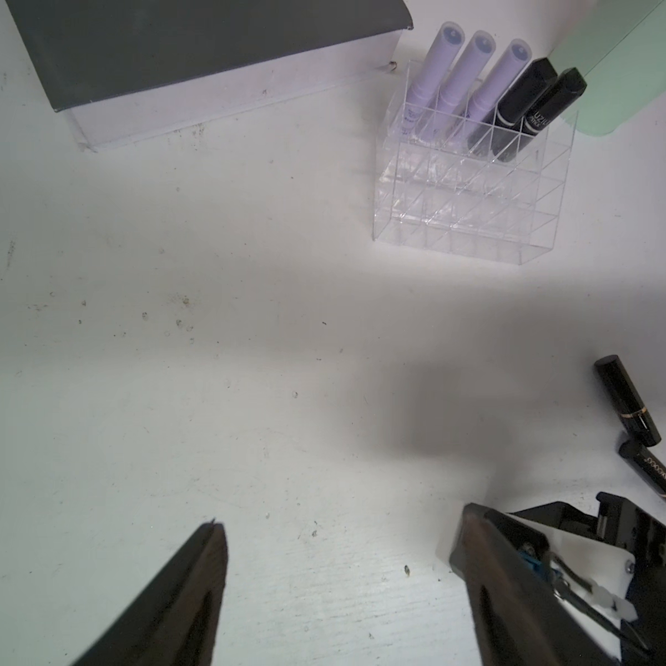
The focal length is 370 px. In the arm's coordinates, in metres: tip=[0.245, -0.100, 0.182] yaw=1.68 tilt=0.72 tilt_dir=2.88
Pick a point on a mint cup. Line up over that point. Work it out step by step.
Mint cup: at (640, 64)
Spot straight below the gripper: (272, 455)
Error right in the picture ≈ 0.299 m
Error up in the picture ≈ 0.305 m
Picture right, in the arm's axes = (cos(yaw), sin(yaw)) = (cos(1.68), sin(1.68)) = (-0.109, 0.994)
Picture up, in the arm's axes = (-sin(yaw), cos(yaw)) = (-0.994, -0.109)
Move = error right × picture right + error up × picture up = 0.299 × (-0.109, 0.994) + 0.305 × (-0.994, -0.109) = (-0.336, 0.264) m
Goal = tip + move = (0.245, -0.100) + (-0.336, 0.264) = (-0.091, 0.164) m
Distance to move = √((-0.336)² + 0.264²) = 0.427 m
Lined up already (within 0.02 m)? 0.427 ≥ 0.02, so no
